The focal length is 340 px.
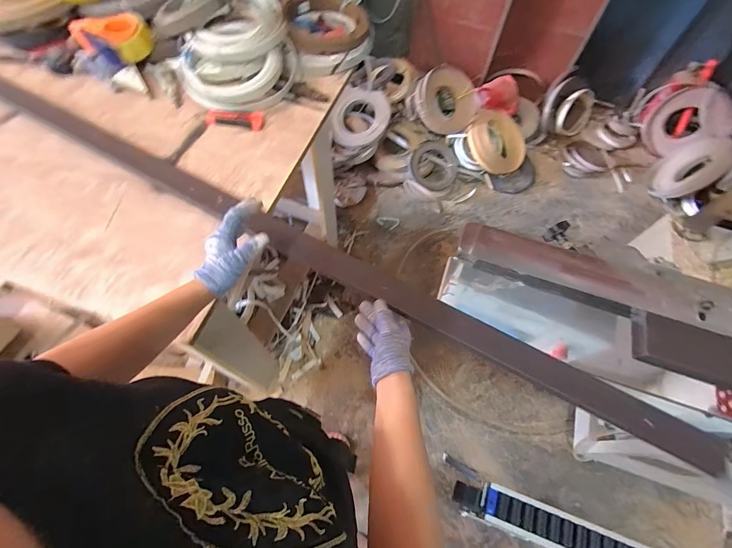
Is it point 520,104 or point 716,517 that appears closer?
point 716,517

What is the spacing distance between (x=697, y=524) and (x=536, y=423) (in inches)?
19.17

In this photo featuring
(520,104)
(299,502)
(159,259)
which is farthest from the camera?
(520,104)

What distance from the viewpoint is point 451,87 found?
1.630 m

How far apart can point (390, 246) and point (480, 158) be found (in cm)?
59.7

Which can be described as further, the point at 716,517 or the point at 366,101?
the point at 366,101

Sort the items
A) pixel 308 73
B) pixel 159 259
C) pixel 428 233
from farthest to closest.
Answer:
pixel 428 233 > pixel 308 73 > pixel 159 259

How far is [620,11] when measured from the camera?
1444 millimetres

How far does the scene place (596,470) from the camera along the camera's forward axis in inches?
41.98

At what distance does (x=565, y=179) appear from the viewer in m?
1.686

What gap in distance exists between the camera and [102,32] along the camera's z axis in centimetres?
76.5

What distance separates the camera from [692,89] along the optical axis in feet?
5.229

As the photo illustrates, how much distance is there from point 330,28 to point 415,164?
0.817 meters

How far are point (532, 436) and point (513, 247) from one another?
33.82 inches

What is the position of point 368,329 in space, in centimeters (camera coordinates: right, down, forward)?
(0.5, 8.6, 52.8)

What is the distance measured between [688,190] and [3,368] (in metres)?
2.162

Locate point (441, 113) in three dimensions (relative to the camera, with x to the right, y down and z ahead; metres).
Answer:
(0.380, -0.808, 1.715)

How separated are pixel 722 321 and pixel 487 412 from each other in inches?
30.98

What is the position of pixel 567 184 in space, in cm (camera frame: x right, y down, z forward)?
(99.7, -44.1, 167.0)

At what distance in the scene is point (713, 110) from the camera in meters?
1.557

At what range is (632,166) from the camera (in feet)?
5.583

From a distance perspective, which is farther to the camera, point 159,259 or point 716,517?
point 716,517

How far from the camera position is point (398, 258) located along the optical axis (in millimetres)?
1565
